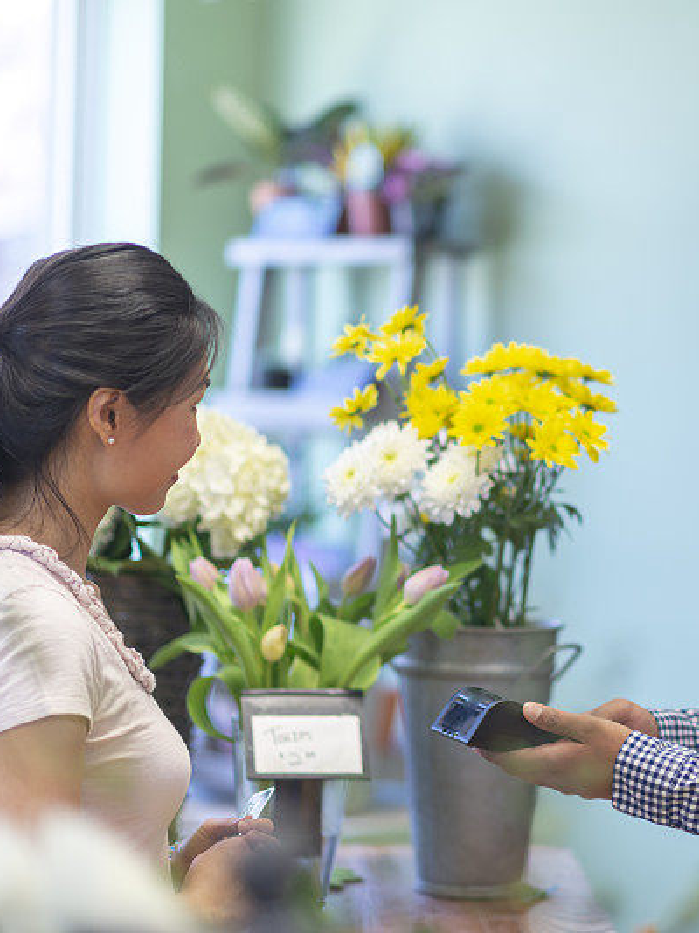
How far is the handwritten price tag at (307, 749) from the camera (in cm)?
282.0
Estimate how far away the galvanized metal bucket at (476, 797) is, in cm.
294.8
